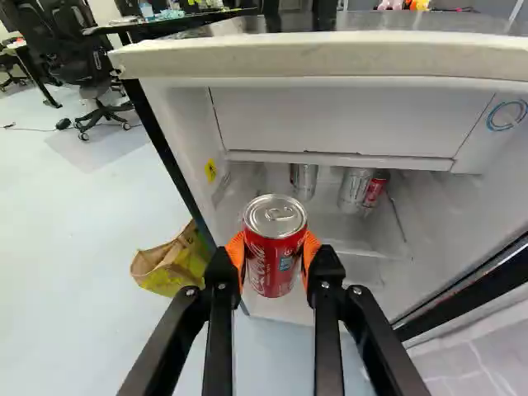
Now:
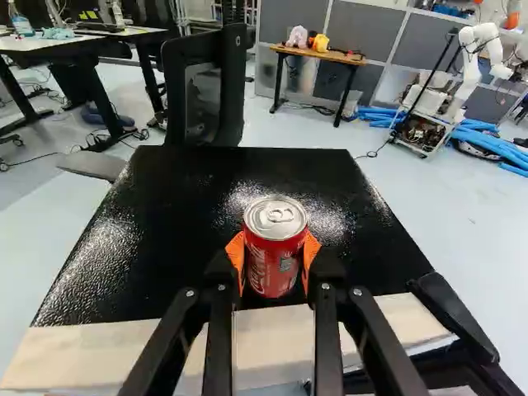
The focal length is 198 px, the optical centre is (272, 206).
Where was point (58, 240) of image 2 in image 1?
[160, 178]
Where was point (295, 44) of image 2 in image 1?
[389, 7]
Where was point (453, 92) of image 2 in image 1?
out of view
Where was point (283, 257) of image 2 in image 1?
moved
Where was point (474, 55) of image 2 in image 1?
out of view
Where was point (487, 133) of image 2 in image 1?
out of view
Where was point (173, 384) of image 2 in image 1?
on the gripper
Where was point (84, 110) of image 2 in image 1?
hidden
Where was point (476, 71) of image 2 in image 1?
out of view
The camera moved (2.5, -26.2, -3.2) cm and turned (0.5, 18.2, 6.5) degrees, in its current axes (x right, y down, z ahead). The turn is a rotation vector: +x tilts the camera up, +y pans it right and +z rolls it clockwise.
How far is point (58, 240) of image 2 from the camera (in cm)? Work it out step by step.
Match in image 1: (160, 178)
Lens distortion: too large to triangulate
Depth: about 107.8 cm
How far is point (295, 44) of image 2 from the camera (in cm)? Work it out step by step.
Match in image 1: (389, 7)
Lens distortion: too large to triangulate
Depth: about 228.0 cm
